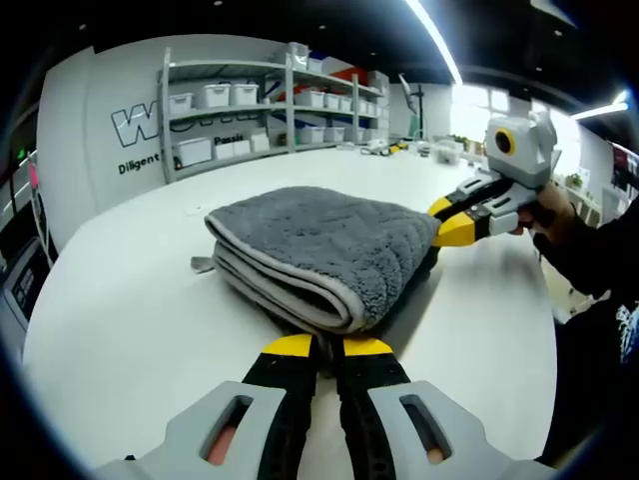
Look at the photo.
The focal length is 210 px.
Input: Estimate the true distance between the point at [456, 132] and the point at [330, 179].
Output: It comes to 515 cm.
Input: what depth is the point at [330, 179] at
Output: The depth is 56 cm.
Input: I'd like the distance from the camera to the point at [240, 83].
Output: About 202 cm from the camera.
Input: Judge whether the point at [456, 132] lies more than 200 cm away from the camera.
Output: Yep.
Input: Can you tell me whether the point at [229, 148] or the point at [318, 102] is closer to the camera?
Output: I'd say the point at [229, 148].
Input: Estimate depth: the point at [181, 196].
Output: I'd estimate 52 cm.
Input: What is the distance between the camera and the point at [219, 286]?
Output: About 19 cm from the camera.
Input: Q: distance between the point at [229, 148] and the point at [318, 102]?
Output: It's about 139 cm.
